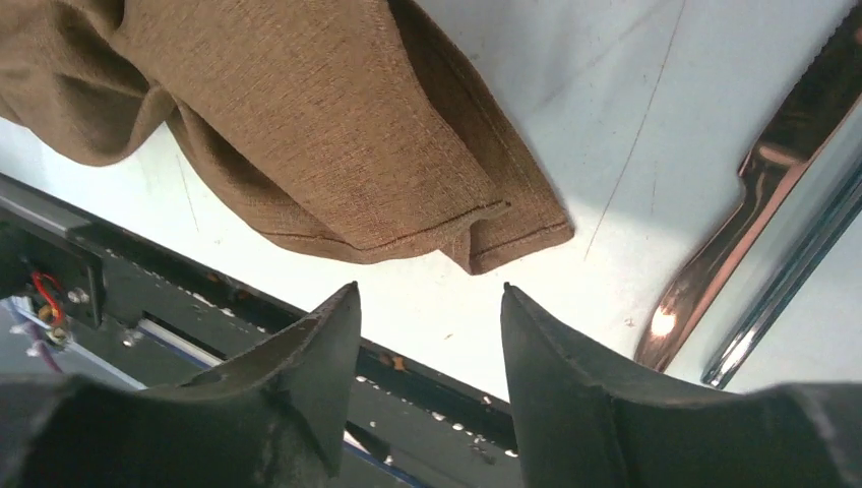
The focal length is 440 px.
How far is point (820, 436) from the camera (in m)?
0.032
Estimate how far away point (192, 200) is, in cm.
29.2
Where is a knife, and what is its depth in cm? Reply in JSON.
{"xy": [818, 104], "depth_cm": 15.1}
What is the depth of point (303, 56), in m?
0.174
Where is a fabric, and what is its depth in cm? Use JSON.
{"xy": [346, 134], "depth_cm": 18.2}
